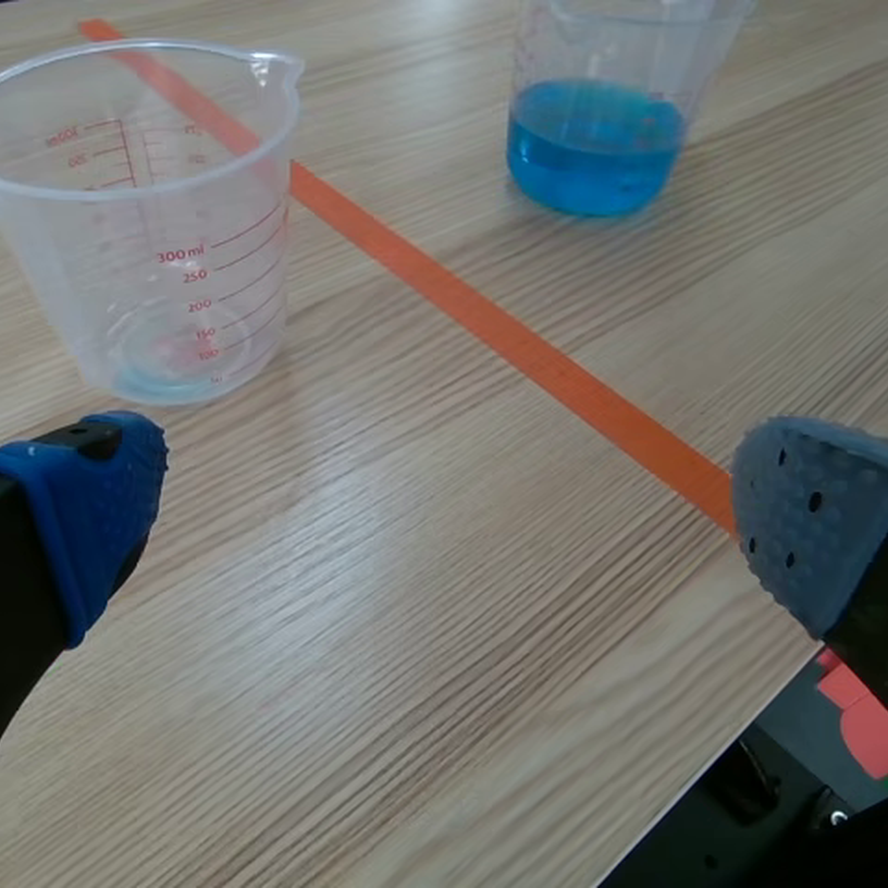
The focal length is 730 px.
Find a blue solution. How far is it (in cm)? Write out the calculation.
Position in the image: (592, 148)
Endpoints: (509, 127), (670, 168)
Span in the image = sqrt((670 - 509)^2 + (168 - 127)^2) = 166 px
Real span: about 7.3 cm
Depth = focal length * real span / span in the image = 730 * 7.3 / 166 = 32.1 cm
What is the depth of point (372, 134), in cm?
38.1
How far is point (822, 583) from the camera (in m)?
0.091
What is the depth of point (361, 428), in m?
0.241
